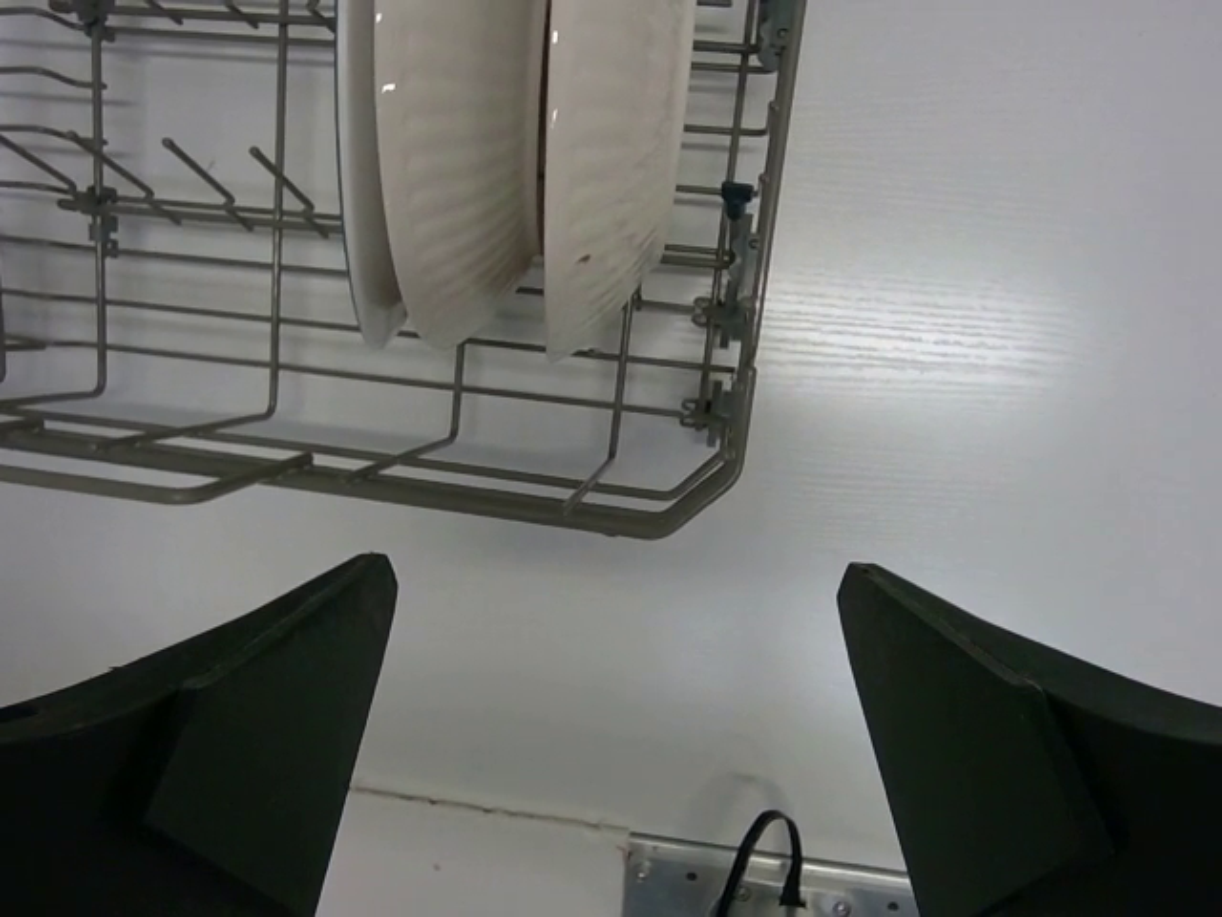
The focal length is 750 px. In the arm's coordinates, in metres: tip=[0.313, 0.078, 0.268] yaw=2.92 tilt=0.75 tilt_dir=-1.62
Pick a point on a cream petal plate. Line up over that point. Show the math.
Cream petal plate: at (621, 52)
Going straight down, the gripper lands at: (694, 448)
Error right in the picture ≈ -0.008 m
Error up in the picture ≈ 0.126 m
Picture right, in the arm's axes = (cos(yaw), sin(yaw)) = (cos(2.92), sin(2.92)) = (-0.976, 0.220)
Picture up, in the arm's axes = (-sin(yaw), cos(yaw)) = (-0.220, -0.976)
Move = error right · picture right + error up · picture up = -0.008 · (-0.976, 0.220) + 0.126 · (-0.220, -0.976) = (-0.020, -0.125) m
Target = tip + move = (0.313, 0.078) + (-0.020, -0.125) = (0.293, -0.047) m
Length of the move = √((-0.020)² + (-0.125)²) = 0.127 m
Already lined up (within 0.02 m)? 0.127 ≥ 0.02, so no
